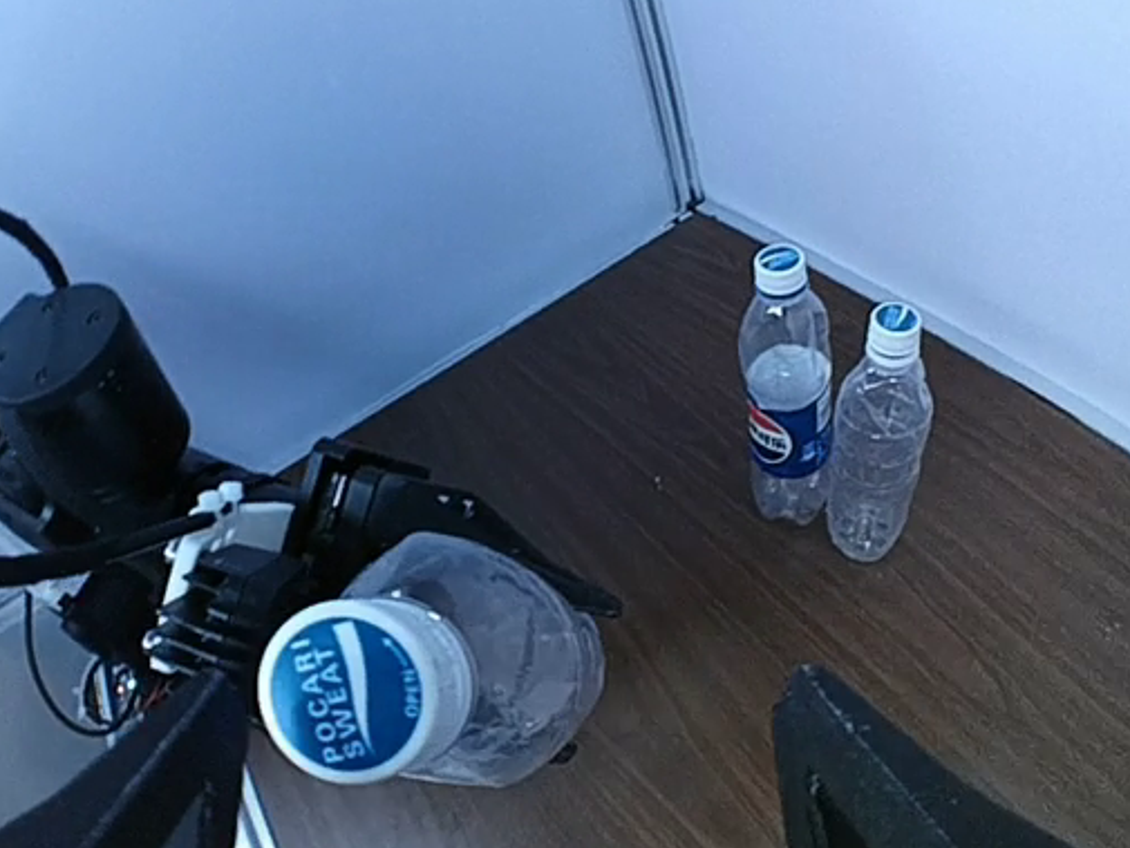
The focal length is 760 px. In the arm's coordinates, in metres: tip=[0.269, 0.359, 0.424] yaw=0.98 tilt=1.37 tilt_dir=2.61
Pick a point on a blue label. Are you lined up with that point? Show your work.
Blue label: pixel (345, 690)
Spot straight below the gripper: below the picture
Error right in the picture ≈ -0.024 m
Error up in the picture ≈ 0.008 m
Picture right, in the arm's axes = (cos(yaw), sin(yaw)) = (cos(0.98), sin(0.98)) = (0.557, 0.830)
Picture up, in the arm's axes = (-sin(yaw), cos(yaw)) = (-0.830, 0.557)
Move = error right · picture right + error up · picture up = -0.024 · (0.557, 0.830) + 0.008 · (-0.830, 0.557) = (-0.020, -0.015) m
Goal = tip + move = (0.269, 0.359) + (-0.020, -0.015) = (0.249, 0.344) m
Distance to move = √((-0.020)² + (-0.015)²) = 0.025 m
Lined up (within 0.02 m)? 0.025 ≥ 0.02, so no
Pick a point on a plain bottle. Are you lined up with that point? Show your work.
Plain bottle: pixel (887, 408)
Spot straight below the gripper: below the picture
Error right in the picture ≈ 0.156 m
Error up in the picture ≈ 0.249 m
Picture right, in the arm's axes = (cos(yaw), sin(yaw)) = (cos(0.98), sin(0.98)) = (0.557, 0.830)
Picture up, in the arm's axes = (-sin(yaw), cos(yaw)) = (-0.830, 0.557)
Move = error right · picture right + error up · picture up = 0.156 · (0.557, 0.830) + 0.249 · (-0.830, 0.557) = (-0.120, 0.268) m
Goal = tip + move = (0.269, 0.359) + (-0.120, 0.268) = (0.149, 0.627) m
Distance to move = √((-0.120)² + 0.268²) = 0.294 m
Lined up (within 0.02 m)? 0.294 ≥ 0.02, so no
